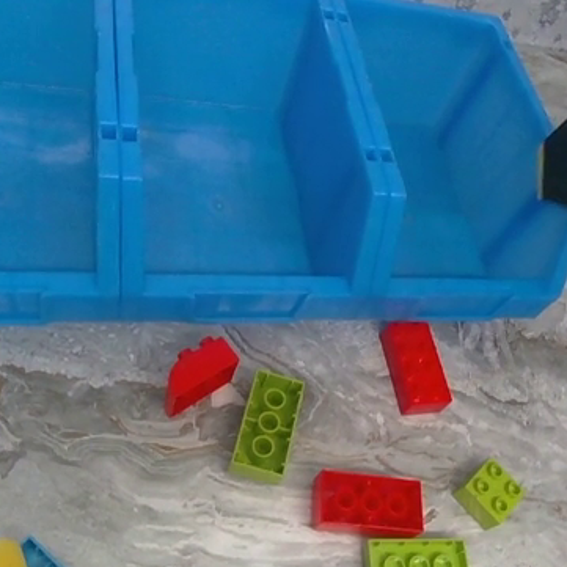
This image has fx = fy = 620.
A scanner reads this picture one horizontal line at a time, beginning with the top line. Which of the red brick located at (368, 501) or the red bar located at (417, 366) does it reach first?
The red bar.
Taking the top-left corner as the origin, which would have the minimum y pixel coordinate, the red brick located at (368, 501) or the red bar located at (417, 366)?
The red bar.
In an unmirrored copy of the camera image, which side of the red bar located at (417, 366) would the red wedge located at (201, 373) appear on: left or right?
Left.
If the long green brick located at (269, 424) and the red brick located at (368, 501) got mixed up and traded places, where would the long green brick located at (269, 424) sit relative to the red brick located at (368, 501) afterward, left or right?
Right.
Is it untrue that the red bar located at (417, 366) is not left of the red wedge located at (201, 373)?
No.
